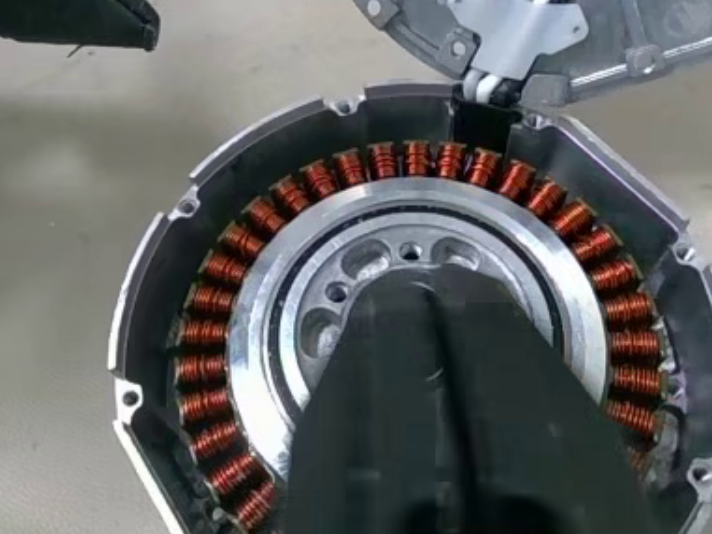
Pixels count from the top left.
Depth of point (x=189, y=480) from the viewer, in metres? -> Depth: 0.116 m.
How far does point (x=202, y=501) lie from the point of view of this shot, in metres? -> About 0.113 m from the camera.
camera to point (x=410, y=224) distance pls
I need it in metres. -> Around 0.113 m.
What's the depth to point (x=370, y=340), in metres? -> It's about 0.080 m away.
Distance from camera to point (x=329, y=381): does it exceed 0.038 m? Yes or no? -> yes
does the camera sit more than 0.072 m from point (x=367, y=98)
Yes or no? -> yes
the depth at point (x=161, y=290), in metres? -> 0.123 m, roughly.
